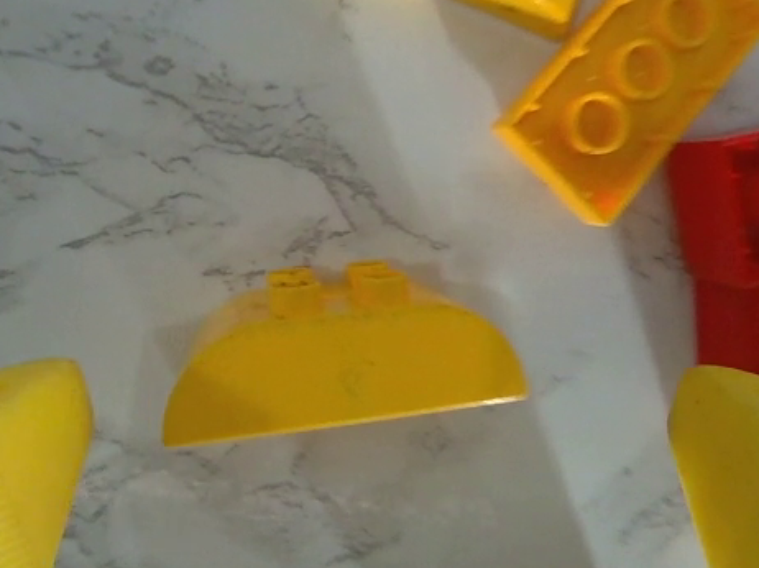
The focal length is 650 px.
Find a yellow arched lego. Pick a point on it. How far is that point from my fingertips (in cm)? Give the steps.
Where the fingertips would meet: pixel (378, 394), depth ≈ 9.5 cm
Yellow arched lego: pixel (342, 370), depth ≈ 10.9 cm
Ahead = object depth - fingertip depth = 10.9 - 9.5 = 1.4 cm
Right of the fingertips ≈ -0.6 cm
Down from the fingertips ≈ 0.0 cm
Total distance = √(ahead² + right² + down²) = √(1.4² + (-0.6)² + 0.0²) = 1.5 cm
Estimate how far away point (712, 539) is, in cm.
8.5
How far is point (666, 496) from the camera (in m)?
0.16
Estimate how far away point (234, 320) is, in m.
0.12
